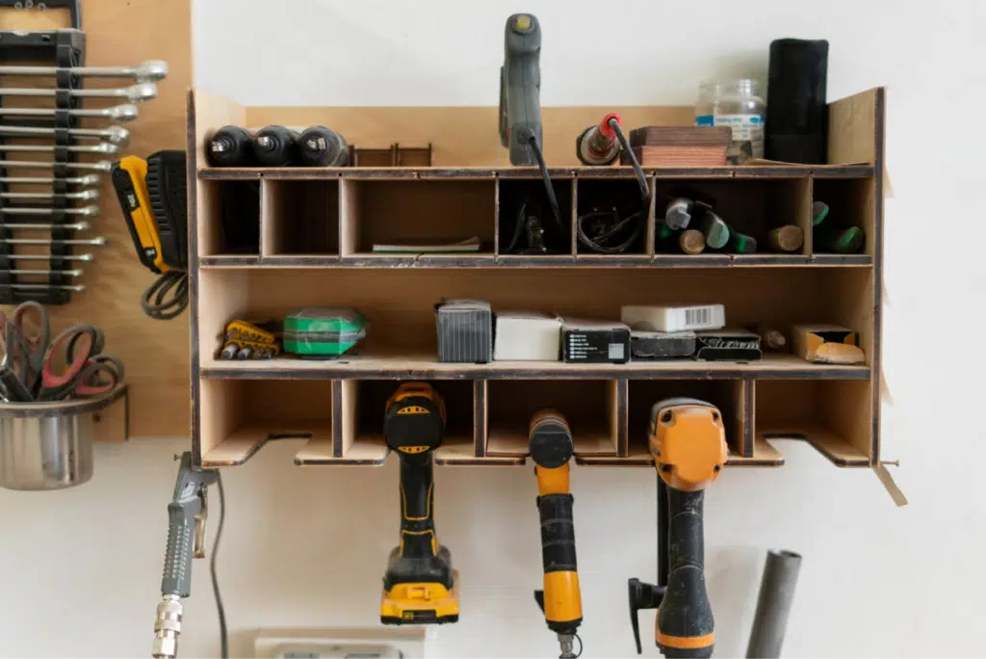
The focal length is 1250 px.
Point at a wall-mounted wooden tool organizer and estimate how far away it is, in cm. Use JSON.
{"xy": [573, 281], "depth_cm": 119.2}
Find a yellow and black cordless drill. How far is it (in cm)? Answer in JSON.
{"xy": [419, 543], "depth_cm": 110.8}
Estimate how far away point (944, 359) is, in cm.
120.0
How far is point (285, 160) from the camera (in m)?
1.07
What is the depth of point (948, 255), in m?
1.19
